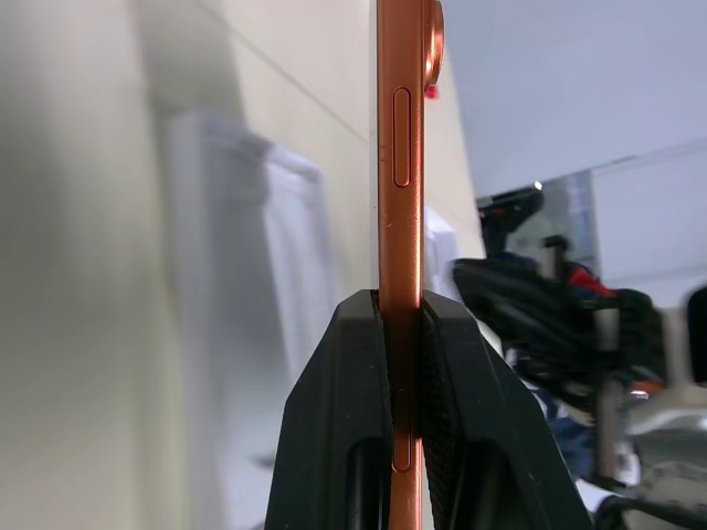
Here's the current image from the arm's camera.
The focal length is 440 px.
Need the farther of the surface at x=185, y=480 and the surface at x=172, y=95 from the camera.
The surface at x=172, y=95 is more distant.

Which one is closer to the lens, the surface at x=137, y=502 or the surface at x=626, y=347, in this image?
It's the surface at x=137, y=502.

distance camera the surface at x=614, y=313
Maybe 188 mm.

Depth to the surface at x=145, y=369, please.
Looks like 161 mm.

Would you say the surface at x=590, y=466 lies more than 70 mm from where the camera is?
Yep.

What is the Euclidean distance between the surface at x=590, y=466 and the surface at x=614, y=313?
That's roughly 66 mm.

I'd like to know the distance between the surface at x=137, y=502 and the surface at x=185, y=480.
Estimated: 19 mm.

